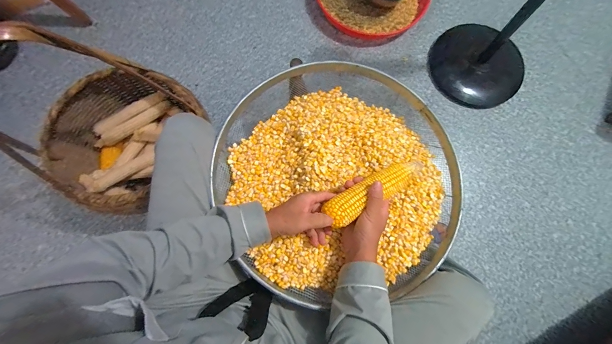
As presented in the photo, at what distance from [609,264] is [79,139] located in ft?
5.62

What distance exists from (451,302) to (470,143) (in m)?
0.75

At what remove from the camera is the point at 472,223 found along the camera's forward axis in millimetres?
909

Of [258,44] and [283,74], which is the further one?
[258,44]

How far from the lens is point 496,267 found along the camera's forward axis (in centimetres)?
87.1

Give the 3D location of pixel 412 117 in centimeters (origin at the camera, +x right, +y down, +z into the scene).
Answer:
(40.1, -20.4, 96.9)

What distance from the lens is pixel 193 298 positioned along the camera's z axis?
43.2 cm

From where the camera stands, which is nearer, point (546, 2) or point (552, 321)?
point (552, 321)

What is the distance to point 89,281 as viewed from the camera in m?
0.30

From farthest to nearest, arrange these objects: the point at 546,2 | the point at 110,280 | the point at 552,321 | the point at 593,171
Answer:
the point at 546,2 > the point at 593,171 > the point at 552,321 > the point at 110,280

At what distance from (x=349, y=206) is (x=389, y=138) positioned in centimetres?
21.8

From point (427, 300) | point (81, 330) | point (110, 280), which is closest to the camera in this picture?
point (81, 330)

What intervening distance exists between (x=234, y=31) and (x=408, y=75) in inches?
28.82

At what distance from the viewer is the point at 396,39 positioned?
1.05 metres

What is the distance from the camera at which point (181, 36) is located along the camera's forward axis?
3.503 ft

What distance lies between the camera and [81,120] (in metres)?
0.72

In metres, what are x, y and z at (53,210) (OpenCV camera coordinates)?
(-0.852, 0.130, 0.867)

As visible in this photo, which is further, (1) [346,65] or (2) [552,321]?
(2) [552,321]

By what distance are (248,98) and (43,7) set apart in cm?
115.1

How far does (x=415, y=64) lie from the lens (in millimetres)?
1024

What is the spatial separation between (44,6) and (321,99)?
124.6cm

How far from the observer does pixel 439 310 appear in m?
0.40

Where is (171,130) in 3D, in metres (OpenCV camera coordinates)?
(-0.244, -0.075, 0.465)
